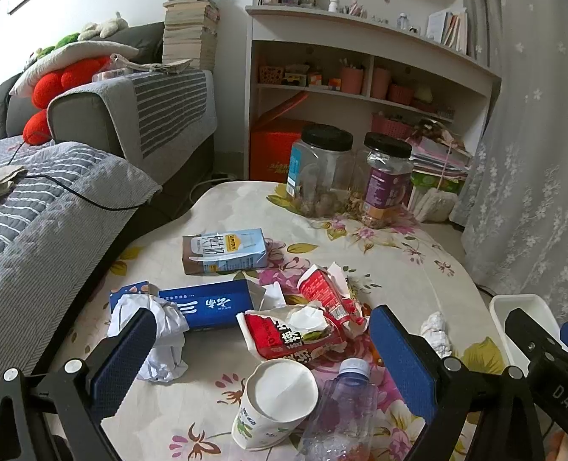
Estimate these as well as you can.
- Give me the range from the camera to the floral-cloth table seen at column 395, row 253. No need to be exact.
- about 43 centimetres
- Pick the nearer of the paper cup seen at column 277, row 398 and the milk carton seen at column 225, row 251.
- the paper cup
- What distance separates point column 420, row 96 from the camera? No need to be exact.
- about 97 centimetres
